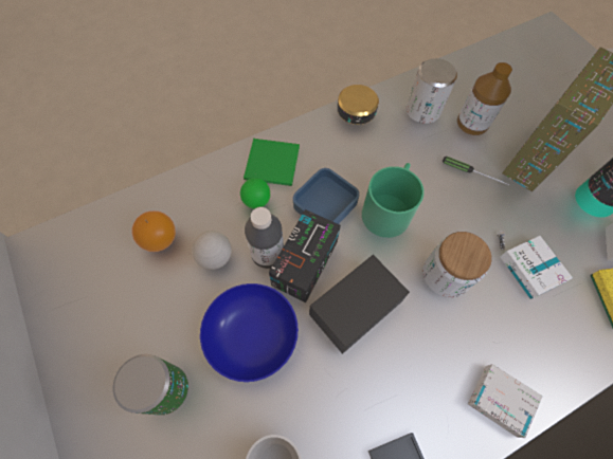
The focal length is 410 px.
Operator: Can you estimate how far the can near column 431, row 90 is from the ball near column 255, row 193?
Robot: 38.7 centimeters.
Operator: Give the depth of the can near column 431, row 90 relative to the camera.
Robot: 78.3 centimeters.
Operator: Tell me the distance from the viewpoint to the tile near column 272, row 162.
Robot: 81.1 centimeters.
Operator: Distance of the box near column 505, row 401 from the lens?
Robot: 60.8 centimeters.
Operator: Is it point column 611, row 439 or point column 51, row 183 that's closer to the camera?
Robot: Point column 611, row 439.
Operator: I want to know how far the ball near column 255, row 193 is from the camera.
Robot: 72.8 centimeters.
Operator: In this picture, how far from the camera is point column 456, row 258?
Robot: 62.9 centimeters.
